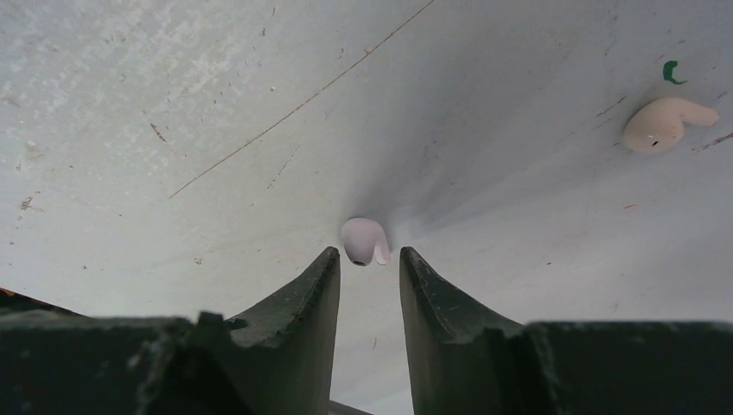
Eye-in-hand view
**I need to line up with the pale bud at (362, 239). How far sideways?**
0.2 centimeters to the left

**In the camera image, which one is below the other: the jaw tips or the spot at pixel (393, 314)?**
the spot at pixel (393, 314)

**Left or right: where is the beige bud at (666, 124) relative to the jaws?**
right

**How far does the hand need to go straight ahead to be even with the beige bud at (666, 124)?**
1.3 centimeters

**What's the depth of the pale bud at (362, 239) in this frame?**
14.8 centimeters

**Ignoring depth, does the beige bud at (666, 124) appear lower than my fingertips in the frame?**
no

